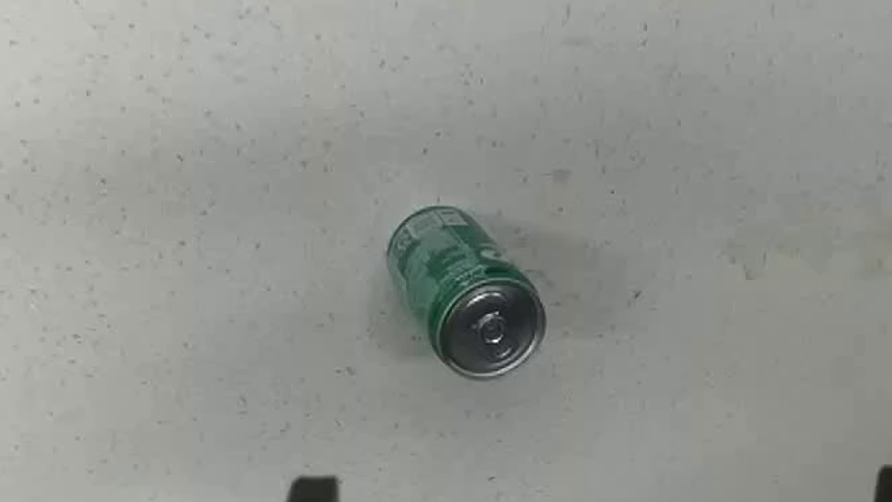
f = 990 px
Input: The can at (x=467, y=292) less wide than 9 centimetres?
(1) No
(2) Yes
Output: 2
